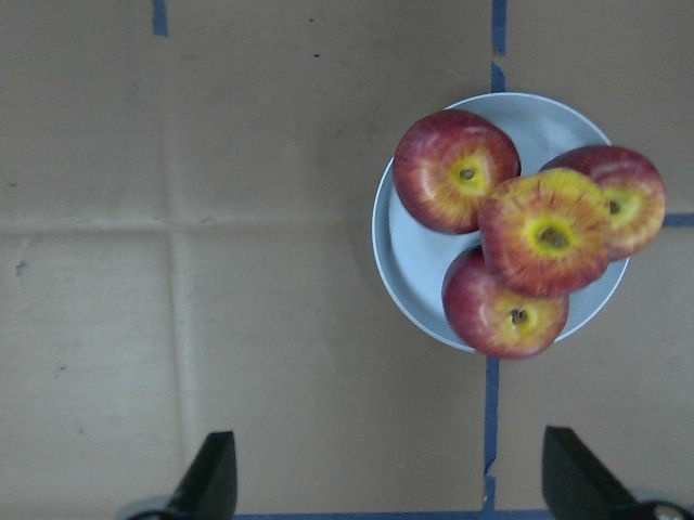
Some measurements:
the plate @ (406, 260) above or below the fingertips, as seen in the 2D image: above
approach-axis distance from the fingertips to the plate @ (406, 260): 21.3 centimeters
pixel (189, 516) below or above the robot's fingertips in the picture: below
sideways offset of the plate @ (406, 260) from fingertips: right: 2.8 centimeters
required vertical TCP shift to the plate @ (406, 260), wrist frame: up: 3.7 centimeters
